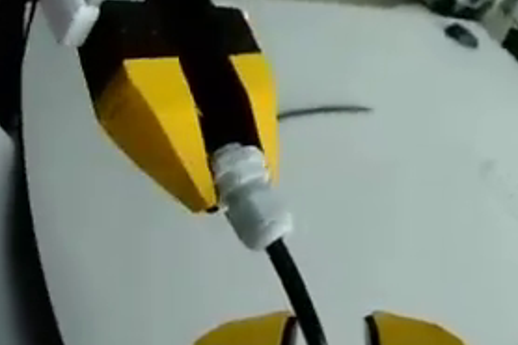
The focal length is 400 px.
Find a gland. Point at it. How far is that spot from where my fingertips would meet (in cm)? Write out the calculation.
Where the fingertips would meet: at (326, 304), depth ≈ 12.5 cm
Gland: at (246, 189), depth ≈ 11.2 cm
Forward = object depth - fingertip depth = 11.2 - 12.5 = -1.3 cm
Right of the fingertips ≈ -2.4 cm
Down from the fingertips ≈ -4.3 cm
Straight-line distance = sqrt(forward^2 + right^2 + down^2) = sqrt((-1.3)^2 + (-2.4)^2 + (-4.3)^2) = 5.1 cm
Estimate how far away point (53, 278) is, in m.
0.238
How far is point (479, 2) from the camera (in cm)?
288.0
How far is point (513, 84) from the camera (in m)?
0.920
